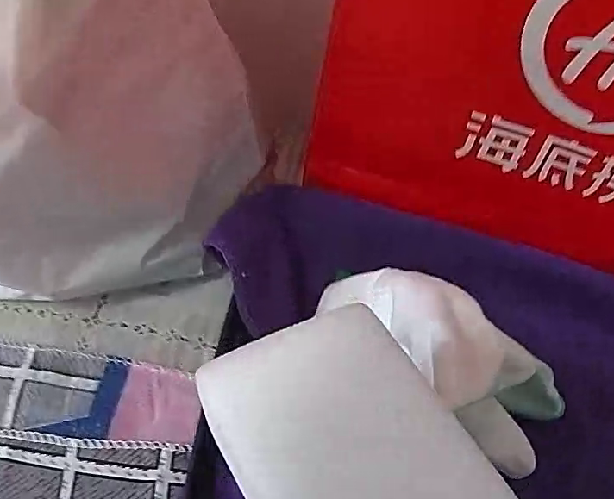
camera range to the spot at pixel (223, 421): 10.3 cm
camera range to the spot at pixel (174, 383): 22.6 cm
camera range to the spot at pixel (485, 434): 19.3 cm
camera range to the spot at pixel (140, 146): 19.2 cm
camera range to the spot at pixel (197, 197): 23.5 cm
